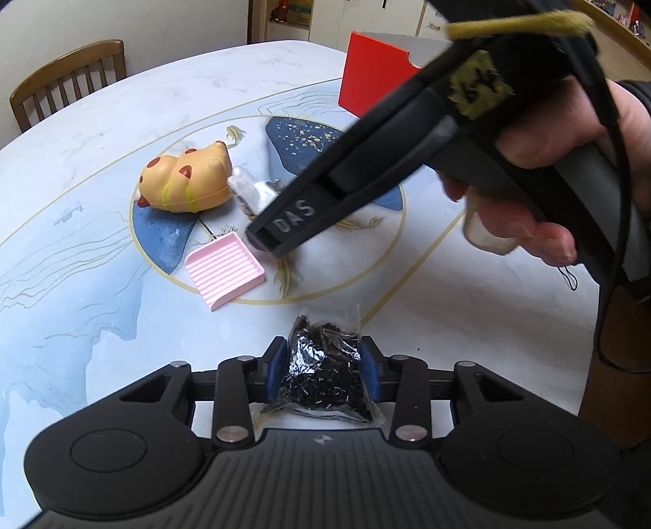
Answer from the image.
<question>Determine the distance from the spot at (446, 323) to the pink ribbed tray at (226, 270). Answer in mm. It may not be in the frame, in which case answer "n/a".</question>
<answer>151</answer>
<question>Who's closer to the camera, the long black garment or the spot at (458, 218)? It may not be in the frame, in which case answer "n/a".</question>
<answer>n/a</answer>
